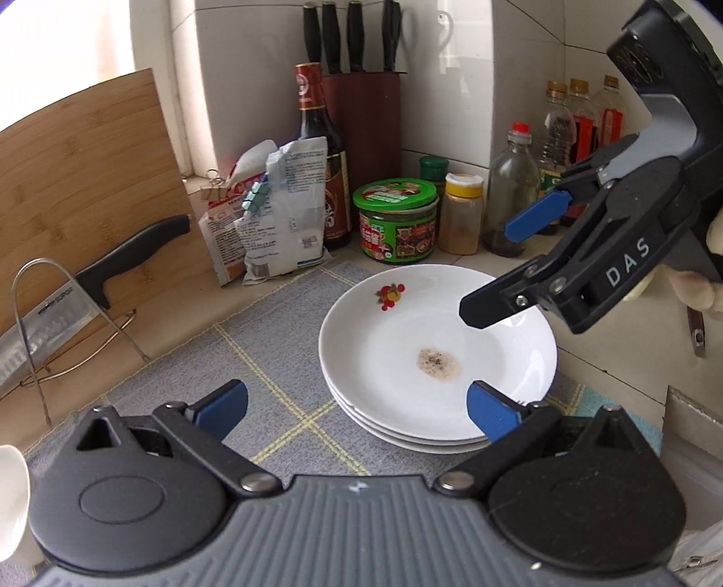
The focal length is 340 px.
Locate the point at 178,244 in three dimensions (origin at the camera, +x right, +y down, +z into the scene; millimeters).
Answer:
(-182, -59, 303)

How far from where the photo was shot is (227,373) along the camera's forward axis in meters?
0.282

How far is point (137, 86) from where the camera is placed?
0.811 ft

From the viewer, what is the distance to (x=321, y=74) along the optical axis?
1.058ft

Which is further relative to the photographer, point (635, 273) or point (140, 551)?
point (635, 273)

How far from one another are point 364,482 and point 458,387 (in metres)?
0.194

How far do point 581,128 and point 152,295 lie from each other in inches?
23.94

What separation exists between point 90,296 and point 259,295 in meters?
0.191

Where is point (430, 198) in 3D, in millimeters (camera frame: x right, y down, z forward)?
(83, -120, 368)

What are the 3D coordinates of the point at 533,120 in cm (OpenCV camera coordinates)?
(26.1, -27.1, 39.8)

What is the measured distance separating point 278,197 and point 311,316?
0.455ft

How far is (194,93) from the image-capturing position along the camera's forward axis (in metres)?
0.343

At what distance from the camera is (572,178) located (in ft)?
0.583

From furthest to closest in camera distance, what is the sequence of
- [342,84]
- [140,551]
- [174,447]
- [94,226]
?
[342,84], [94,226], [174,447], [140,551]

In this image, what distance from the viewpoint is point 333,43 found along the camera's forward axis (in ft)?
1.212

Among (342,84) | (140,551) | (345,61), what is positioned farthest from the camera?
(345,61)

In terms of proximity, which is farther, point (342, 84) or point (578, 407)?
point (342, 84)

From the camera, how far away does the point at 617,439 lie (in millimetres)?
66

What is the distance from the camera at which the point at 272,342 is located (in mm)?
312

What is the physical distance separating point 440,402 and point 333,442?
81mm

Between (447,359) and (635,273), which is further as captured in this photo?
(447,359)

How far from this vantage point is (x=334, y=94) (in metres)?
0.360

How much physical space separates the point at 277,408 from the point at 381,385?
8.4 cm
